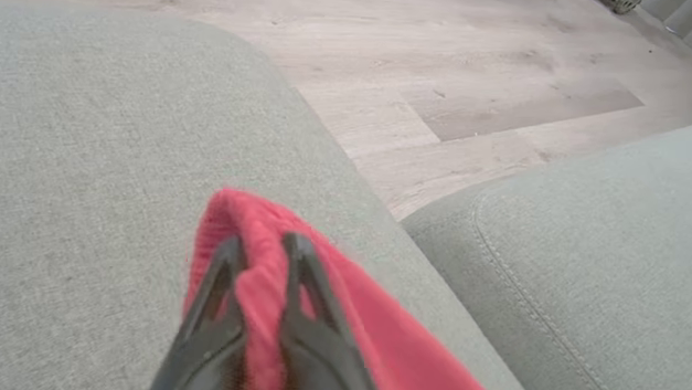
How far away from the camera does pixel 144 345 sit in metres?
0.23

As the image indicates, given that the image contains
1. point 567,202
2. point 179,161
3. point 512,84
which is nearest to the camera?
point 179,161

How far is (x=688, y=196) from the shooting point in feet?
2.29

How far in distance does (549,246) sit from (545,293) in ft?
0.16

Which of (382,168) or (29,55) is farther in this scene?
(382,168)

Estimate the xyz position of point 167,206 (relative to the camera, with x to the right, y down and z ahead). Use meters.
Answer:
(-0.099, 0.006, 0.292)

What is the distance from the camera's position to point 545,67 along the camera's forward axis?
1905 mm

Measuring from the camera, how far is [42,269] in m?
0.23

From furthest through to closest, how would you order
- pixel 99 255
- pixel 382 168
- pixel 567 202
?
pixel 382 168 → pixel 567 202 → pixel 99 255

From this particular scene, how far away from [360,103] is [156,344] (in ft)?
3.34

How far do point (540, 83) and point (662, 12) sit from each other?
1.97 metres

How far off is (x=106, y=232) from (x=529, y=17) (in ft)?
7.25

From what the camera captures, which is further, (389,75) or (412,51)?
(412,51)

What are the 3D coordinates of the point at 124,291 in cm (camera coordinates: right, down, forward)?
(-10.4, 4.5, 24.3)

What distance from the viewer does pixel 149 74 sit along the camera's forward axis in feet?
1.22

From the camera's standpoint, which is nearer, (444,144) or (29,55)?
(29,55)

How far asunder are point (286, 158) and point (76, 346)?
0.20m

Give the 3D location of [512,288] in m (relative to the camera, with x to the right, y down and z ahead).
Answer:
(0.137, 0.079, 0.480)

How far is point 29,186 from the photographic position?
0.843ft

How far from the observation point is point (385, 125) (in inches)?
47.32

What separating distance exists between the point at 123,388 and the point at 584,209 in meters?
0.49

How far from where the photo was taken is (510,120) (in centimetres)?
150.4

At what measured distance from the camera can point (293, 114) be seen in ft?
1.44
